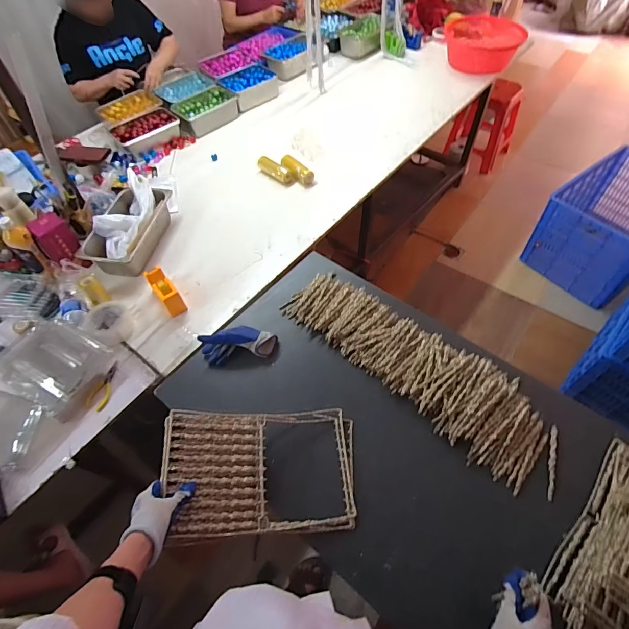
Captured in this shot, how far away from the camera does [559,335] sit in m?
1.710

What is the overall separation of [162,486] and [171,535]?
0.260ft

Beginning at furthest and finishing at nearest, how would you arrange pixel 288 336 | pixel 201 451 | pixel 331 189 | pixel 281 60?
pixel 281 60 → pixel 331 189 → pixel 288 336 → pixel 201 451

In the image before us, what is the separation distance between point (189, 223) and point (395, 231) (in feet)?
4.317

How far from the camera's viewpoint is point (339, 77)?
1834 mm

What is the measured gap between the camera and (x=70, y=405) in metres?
0.888

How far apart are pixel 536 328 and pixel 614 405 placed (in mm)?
453

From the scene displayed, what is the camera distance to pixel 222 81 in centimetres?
172.2

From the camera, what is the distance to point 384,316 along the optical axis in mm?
988

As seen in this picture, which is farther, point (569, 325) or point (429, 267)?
point (429, 267)

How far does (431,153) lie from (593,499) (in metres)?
2.295

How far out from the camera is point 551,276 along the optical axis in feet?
6.520

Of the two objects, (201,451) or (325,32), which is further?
(325,32)

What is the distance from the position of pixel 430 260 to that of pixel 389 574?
167.7cm

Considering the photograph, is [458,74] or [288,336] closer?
[288,336]

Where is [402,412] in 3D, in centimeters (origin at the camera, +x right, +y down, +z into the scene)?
(19.6, 21.8, 86.4)

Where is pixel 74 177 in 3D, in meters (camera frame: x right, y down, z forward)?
(-0.857, -0.487, 1.387)

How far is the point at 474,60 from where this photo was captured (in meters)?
1.829

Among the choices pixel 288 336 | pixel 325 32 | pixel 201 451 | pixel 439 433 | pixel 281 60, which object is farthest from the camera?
pixel 325 32

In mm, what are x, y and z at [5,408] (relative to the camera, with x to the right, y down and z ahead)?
(-725, 221, 912)

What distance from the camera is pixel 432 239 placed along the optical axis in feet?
7.203

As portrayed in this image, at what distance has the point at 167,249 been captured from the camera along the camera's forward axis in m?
1.213

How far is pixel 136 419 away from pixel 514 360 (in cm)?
155.8
